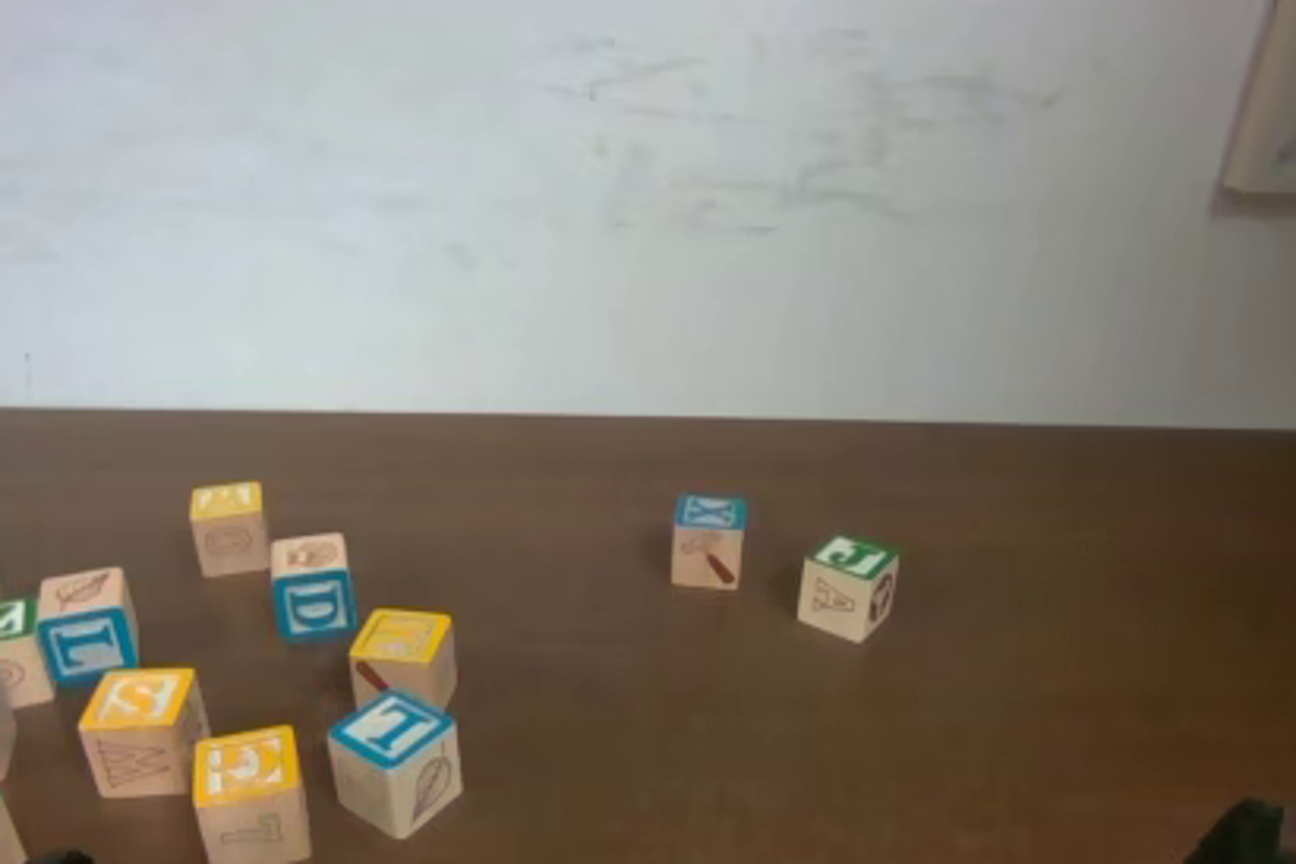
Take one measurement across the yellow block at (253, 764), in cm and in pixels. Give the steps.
Real size ≈ 2.9 cm
Edges: (196, 775), (295, 757)
Size in pixels = √((295 − 196)² + (775 − 757)²) = 101 px
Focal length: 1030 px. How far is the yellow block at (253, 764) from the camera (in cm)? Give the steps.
Distance from the camera = focal length × real size / size in pixels = 1030 × 2.9 / 101 = 29.6 cm
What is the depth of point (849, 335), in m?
0.61
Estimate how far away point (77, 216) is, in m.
0.58
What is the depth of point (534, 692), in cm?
39.8
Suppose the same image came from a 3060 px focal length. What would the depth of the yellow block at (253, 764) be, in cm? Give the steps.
Distance from the camera = focal length × real size / size in pixels = 3060 × 2.9 / 101 = 87.9 cm
